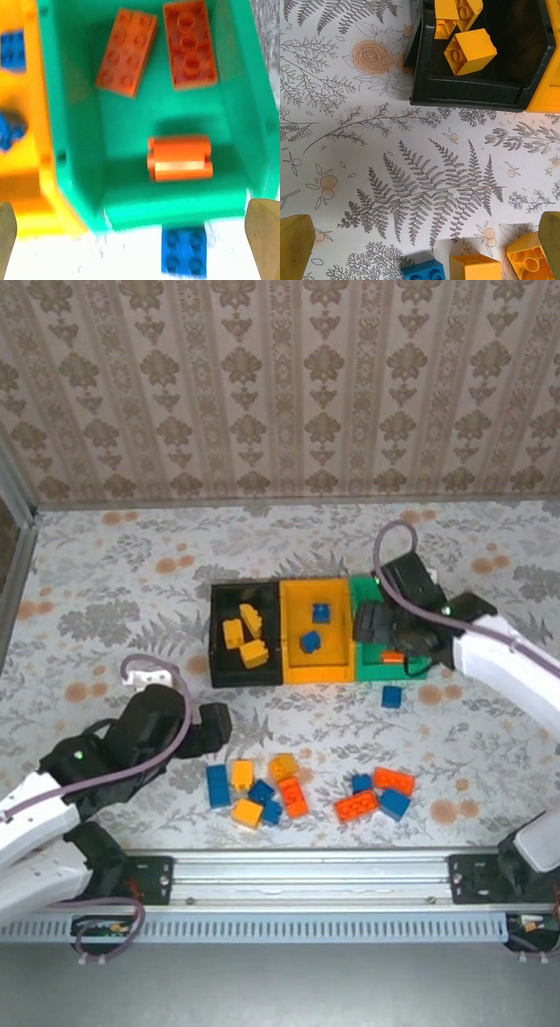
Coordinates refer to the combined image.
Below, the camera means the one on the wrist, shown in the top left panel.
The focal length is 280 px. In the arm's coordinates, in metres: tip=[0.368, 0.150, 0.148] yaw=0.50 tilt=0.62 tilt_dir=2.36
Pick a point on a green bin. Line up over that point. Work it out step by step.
Green bin: pixel (74, 77)
Where the gripper would land: (159, 180)
Gap right in the image ≈ -0.051 m
Gap up in the image ≈ 0.069 m
Image right, in the arm's axes = (cos(yaw), sin(yaw)) = (cos(0.50), sin(0.50)) = (0.878, 0.479)
Image up, in the arm's axes = (-sin(yaw), cos(yaw)) = (-0.479, 0.878)
Move = gap right * image right + gap up * image up = -0.051 * (0.878, 0.479) + 0.069 * (-0.479, 0.878) = (-0.078, 0.036) m
New position = tip + move = (0.368, 0.150) + (-0.078, 0.036) = (0.290, 0.186) m
Distance to move = sqrt((-0.078)^2 + 0.036^2) = 0.086 m
Lined up to begin with (within 0.02 m)? 0.086 >= 0.02, so no
